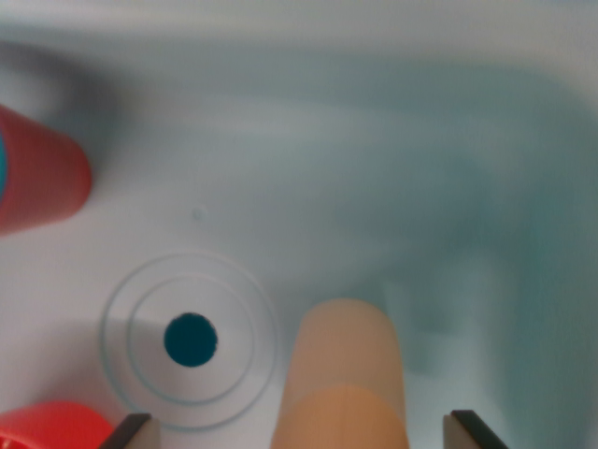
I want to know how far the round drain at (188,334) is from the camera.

Seen from the camera, the round drain at (188,334) lies at a depth of 7.4 in.

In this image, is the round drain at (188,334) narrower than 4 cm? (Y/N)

N

